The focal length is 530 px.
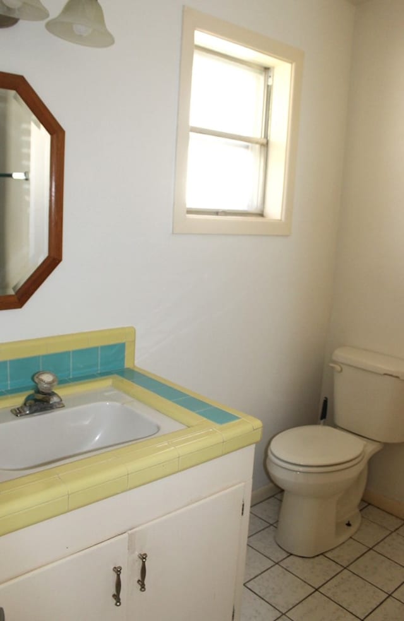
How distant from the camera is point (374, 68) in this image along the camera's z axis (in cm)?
256

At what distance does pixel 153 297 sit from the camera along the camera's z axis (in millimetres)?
2018

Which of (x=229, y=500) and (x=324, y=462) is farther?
(x=324, y=462)

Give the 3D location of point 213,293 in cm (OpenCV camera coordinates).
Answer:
(5, -7, 224)

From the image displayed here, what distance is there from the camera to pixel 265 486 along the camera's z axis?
2721mm

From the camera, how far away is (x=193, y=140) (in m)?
2.19

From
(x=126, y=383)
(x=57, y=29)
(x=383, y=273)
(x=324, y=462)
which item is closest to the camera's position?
(x=57, y=29)

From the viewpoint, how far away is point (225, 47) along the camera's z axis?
2154 millimetres

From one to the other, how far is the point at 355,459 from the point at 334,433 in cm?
19

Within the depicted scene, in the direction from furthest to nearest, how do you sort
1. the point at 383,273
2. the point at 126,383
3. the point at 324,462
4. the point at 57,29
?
the point at 383,273, the point at 324,462, the point at 126,383, the point at 57,29

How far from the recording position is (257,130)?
246 centimetres

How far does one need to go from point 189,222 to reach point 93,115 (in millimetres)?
541

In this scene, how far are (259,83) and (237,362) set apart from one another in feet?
4.20

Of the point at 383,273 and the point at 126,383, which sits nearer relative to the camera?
the point at 126,383

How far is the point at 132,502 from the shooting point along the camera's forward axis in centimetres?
127

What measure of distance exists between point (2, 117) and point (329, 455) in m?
1.75

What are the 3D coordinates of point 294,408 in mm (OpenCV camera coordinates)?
(485, 512, 2789)

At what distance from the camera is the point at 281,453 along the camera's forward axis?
2.22 metres

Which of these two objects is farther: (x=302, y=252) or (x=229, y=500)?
(x=302, y=252)

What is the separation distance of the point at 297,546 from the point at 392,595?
0.41 meters

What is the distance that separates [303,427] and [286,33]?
1765 millimetres

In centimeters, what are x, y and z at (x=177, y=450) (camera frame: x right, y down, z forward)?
(-6, 35, 132)

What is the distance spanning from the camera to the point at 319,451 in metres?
2.25
